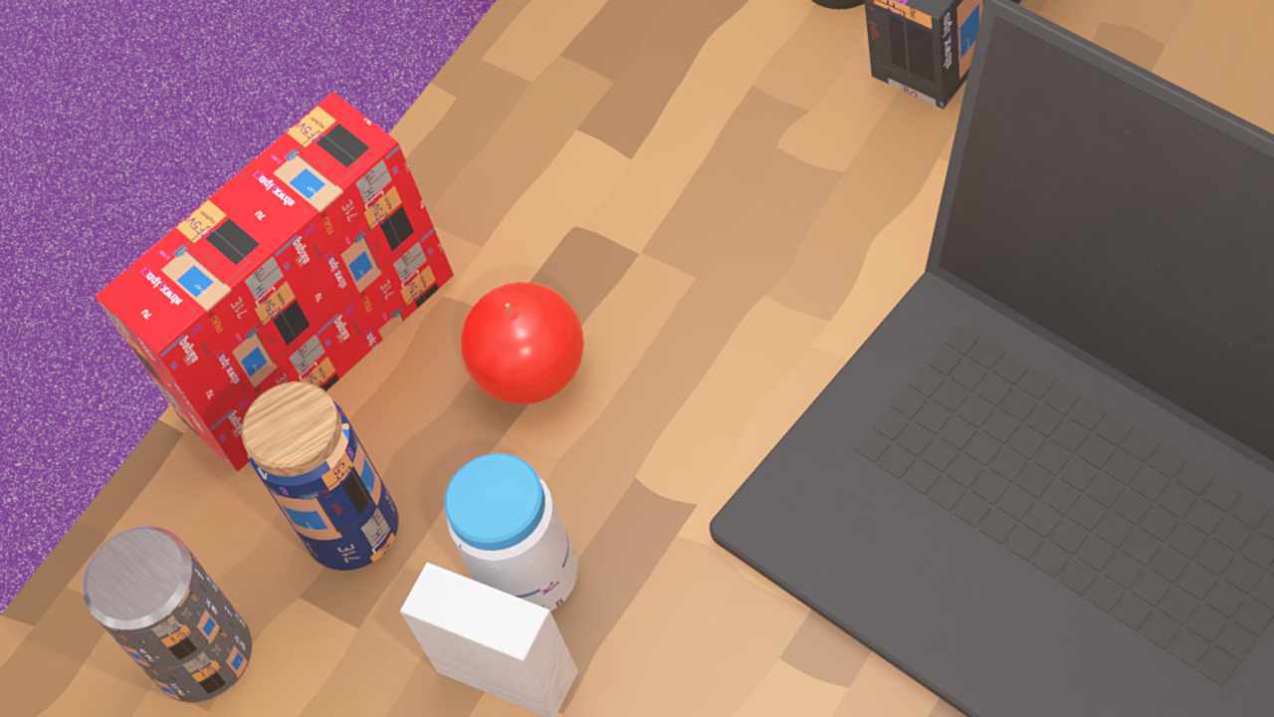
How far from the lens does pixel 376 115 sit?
2740mm

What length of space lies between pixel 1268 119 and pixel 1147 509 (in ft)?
1.019

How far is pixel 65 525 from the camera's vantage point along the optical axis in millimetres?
2496

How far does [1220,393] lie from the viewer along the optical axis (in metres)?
1.265

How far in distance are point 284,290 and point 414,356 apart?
130 millimetres

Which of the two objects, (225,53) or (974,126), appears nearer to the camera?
(974,126)

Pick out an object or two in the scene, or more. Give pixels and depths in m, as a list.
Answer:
- box (490, 640): 1.203 m
- jar (511, 530): 1.218 m

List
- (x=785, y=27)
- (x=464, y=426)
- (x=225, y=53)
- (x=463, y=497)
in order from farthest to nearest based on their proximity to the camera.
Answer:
(x=225, y=53) → (x=785, y=27) → (x=464, y=426) → (x=463, y=497)

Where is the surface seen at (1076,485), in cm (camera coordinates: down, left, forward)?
(7.7, -26.7, 128.5)

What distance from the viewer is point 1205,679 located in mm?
1212

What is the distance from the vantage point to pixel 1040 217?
50.80 inches

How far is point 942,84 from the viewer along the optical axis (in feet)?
4.705

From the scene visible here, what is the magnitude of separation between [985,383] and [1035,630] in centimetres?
16.9

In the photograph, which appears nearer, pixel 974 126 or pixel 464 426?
pixel 974 126

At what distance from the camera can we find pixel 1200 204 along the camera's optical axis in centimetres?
120.4

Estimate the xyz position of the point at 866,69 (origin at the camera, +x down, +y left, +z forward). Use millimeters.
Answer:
(-203, -161, 1487)

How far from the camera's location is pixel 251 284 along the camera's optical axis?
4.245ft

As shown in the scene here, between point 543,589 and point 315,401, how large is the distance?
178 mm
